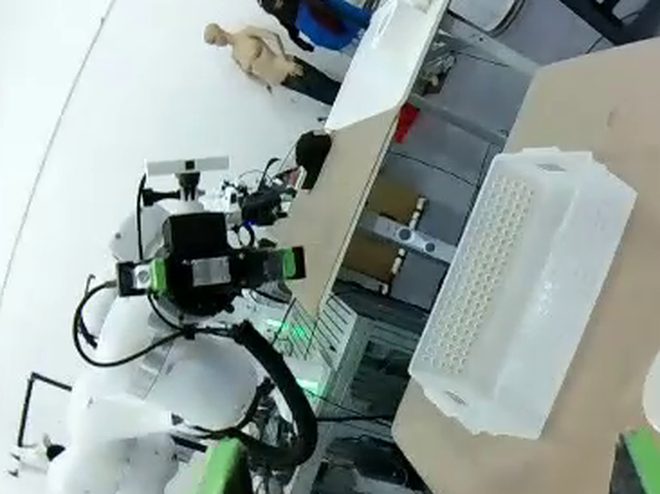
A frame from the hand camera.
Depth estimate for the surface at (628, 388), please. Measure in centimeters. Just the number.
51
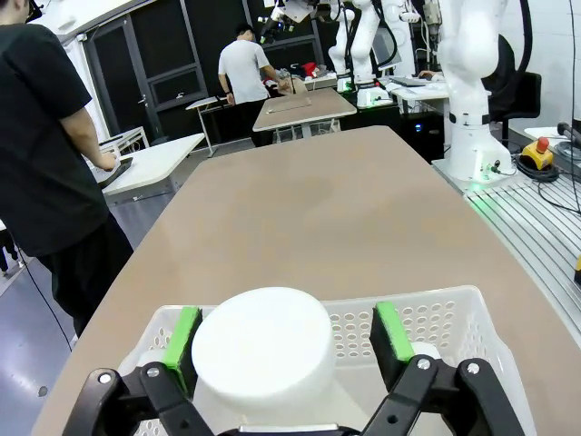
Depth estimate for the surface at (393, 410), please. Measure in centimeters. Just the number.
8
